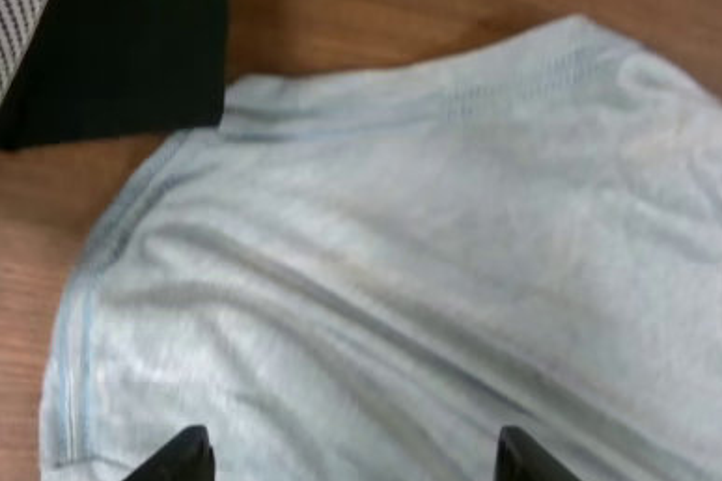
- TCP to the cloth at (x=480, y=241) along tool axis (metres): 0.14
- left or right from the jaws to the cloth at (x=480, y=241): right
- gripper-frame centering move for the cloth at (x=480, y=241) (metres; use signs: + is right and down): [0.05, 0.03]
